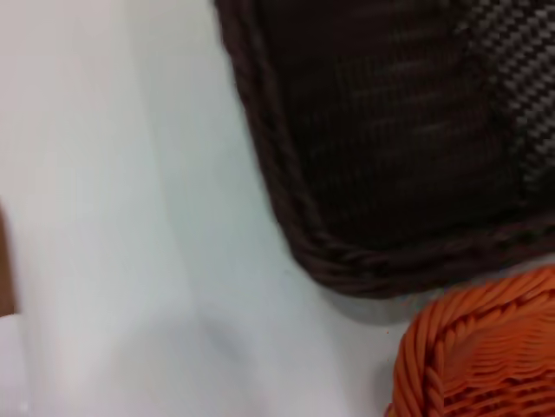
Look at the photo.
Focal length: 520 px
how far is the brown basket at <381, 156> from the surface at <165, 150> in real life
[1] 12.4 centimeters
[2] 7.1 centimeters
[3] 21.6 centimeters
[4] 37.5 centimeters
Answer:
1
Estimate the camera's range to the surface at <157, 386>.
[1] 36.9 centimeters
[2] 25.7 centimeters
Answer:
2
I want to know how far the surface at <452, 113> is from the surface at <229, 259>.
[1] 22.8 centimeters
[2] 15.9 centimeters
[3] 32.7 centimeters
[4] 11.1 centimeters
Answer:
2
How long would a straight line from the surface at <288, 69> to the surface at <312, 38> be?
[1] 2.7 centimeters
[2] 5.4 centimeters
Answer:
1
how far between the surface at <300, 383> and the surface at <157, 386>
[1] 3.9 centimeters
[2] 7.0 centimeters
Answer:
2
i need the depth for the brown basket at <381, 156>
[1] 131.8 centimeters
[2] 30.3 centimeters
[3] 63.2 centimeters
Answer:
2
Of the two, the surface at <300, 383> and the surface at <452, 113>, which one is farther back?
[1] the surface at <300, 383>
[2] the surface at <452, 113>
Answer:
2
